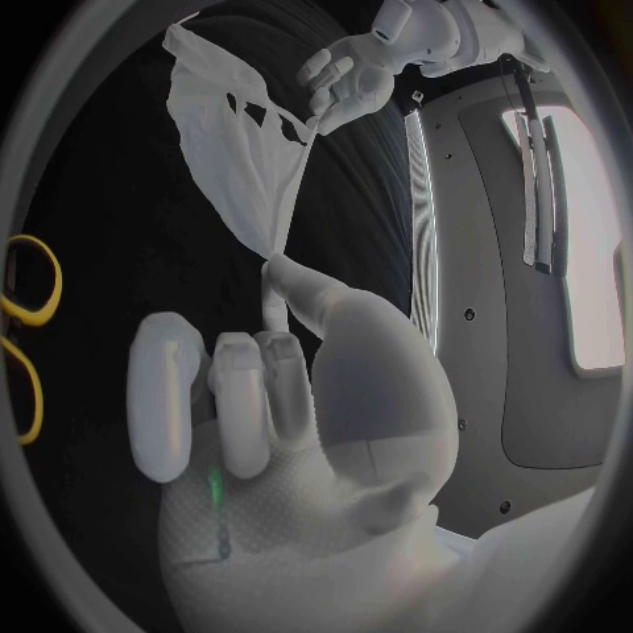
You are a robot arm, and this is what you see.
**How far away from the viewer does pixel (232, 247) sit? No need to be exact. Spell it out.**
forty-seven centimetres

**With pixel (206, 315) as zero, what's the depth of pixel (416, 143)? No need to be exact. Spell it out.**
one hundred five centimetres

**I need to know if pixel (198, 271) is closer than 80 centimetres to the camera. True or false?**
true

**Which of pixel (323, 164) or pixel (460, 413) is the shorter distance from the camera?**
pixel (323, 164)

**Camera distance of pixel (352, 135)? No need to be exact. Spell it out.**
eighty-five centimetres

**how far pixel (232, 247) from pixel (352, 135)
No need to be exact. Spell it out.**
ninety-three centimetres

